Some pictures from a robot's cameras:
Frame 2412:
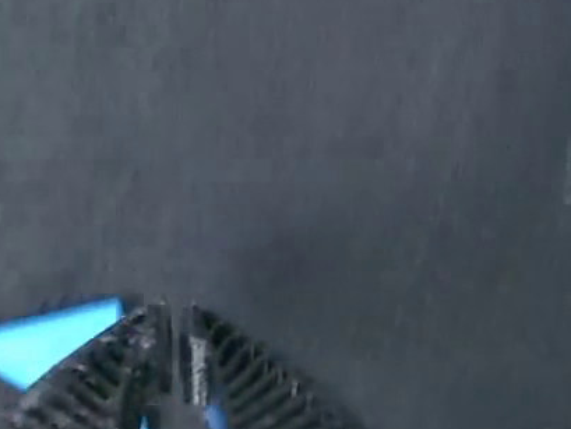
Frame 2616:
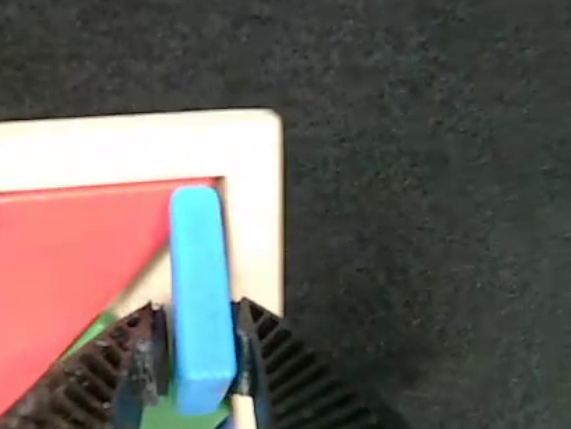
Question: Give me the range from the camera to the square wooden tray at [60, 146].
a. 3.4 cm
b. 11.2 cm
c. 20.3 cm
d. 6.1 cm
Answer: b. 11.2 cm

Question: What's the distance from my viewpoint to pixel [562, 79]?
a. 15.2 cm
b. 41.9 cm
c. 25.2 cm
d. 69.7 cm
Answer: a. 15.2 cm

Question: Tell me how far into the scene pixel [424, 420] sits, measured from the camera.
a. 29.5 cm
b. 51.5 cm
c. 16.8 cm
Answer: c. 16.8 cm

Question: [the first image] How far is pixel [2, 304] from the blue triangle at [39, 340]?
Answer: 1.4 cm

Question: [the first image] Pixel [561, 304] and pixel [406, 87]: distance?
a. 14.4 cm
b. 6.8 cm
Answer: b. 6.8 cm

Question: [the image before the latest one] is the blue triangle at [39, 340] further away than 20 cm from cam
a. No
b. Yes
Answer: a. No

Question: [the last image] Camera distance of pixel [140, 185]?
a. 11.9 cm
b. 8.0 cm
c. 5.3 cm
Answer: a. 11.9 cm

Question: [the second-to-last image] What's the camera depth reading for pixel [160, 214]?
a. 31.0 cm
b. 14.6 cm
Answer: b. 14.6 cm

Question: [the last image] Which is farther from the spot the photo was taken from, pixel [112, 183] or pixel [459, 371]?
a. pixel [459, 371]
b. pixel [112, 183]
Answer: a. pixel [459, 371]

